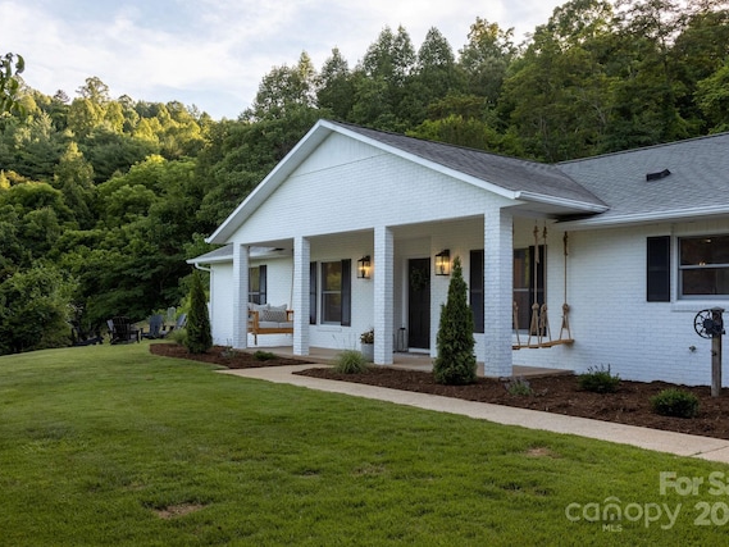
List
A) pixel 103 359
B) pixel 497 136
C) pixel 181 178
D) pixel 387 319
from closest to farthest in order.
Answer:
pixel 387 319
pixel 103 359
pixel 497 136
pixel 181 178

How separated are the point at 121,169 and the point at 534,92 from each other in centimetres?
2827

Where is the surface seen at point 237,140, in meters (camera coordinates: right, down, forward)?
(-6.49, -6.83, 32.88)

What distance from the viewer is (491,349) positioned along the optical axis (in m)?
9.54

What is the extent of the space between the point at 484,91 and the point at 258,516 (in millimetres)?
37056

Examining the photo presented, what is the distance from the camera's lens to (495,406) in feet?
25.5

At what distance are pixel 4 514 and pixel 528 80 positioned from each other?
31.1m

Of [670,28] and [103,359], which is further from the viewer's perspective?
[670,28]

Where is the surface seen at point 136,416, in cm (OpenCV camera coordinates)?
(-247, 156, 700)

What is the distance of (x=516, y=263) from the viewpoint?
38.2ft

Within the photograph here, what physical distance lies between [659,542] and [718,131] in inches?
859

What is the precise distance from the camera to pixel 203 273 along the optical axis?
89.7ft

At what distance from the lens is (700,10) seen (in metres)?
29.1

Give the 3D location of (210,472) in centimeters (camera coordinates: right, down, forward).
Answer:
(-115, 148, 480)

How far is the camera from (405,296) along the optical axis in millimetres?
14183

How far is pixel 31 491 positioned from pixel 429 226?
897 centimetres

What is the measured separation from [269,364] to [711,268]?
8.28 metres

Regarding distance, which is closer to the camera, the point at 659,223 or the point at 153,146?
the point at 659,223

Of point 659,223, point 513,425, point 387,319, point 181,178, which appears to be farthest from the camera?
point 181,178

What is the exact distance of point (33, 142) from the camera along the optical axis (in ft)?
136

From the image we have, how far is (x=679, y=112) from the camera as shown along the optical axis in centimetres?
2640

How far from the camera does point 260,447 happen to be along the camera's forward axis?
5.54 m

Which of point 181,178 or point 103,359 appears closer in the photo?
point 103,359
